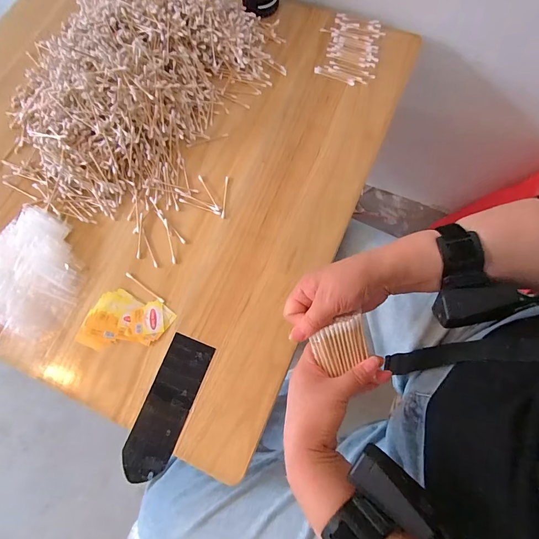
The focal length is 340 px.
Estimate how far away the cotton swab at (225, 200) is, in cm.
53.3
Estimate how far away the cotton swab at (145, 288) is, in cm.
49.5
